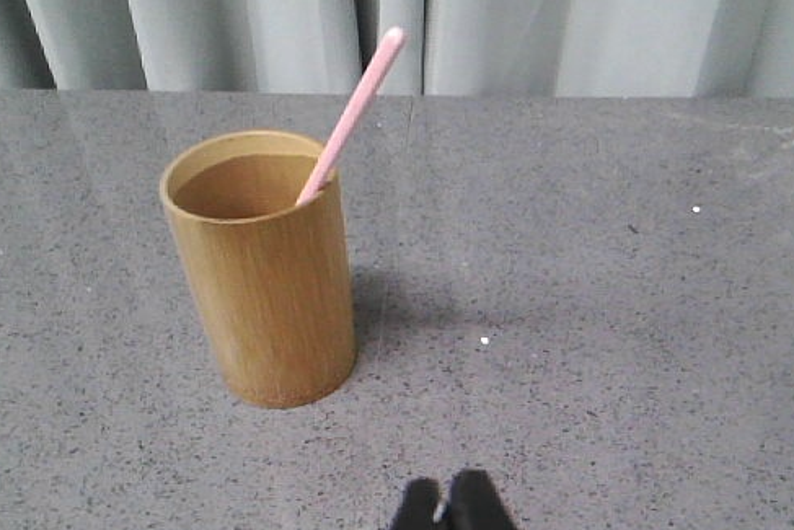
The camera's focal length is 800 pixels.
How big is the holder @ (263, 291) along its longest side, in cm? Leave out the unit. 14.5
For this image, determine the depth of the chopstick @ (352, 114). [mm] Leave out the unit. 333
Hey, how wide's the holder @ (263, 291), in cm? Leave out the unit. 7.7
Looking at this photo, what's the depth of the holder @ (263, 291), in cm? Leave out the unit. 38.1
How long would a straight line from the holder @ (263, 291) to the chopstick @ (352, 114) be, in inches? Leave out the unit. 3.9
